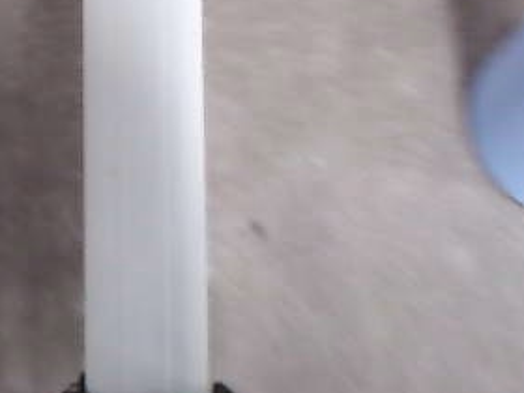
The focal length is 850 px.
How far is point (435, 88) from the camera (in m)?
0.269
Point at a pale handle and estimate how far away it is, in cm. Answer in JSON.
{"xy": [146, 259], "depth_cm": 11.7}
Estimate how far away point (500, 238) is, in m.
0.261
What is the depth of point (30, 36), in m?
0.236
